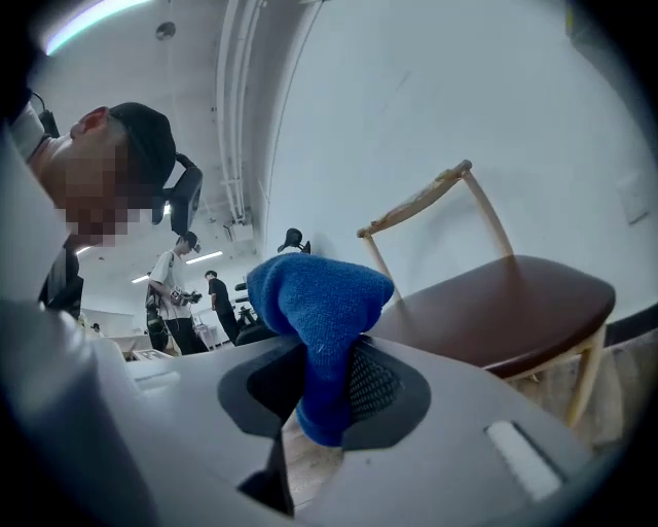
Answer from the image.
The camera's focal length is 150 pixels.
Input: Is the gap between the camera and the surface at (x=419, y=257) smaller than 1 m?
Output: yep
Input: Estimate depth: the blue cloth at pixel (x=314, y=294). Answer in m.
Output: 0.085 m
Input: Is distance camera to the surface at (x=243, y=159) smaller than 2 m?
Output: nope
